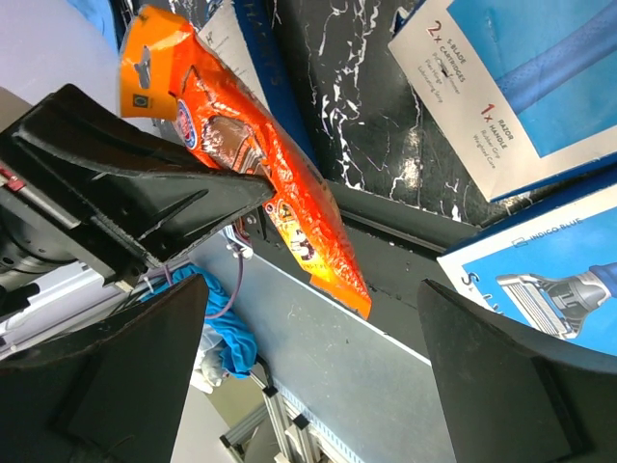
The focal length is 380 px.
Question: Moving sideways at a steady speed, the box located at (515, 81) would exit the picture quickest by heading which way, right or left?
Answer: right

Question: Which image direction, left or right, takes a centred tool toward the box located at (515, 81)?
Answer: right

Question: Suppose a fan blew on the orange bag located at (174, 79) from the side that faces the centre of the picture. Which way would it get pushed, left or right?
Answer: left

